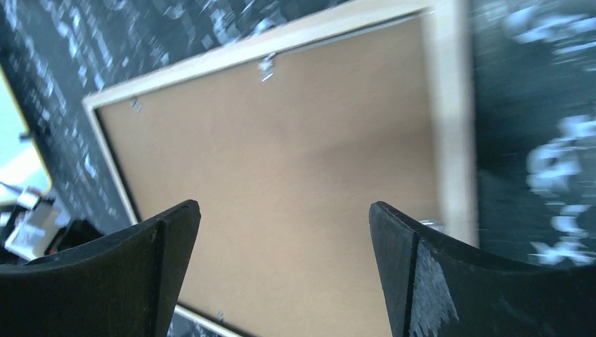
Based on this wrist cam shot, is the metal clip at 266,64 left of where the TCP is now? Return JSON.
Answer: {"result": true}
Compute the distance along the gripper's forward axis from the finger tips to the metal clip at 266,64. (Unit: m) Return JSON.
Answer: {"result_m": 0.130}
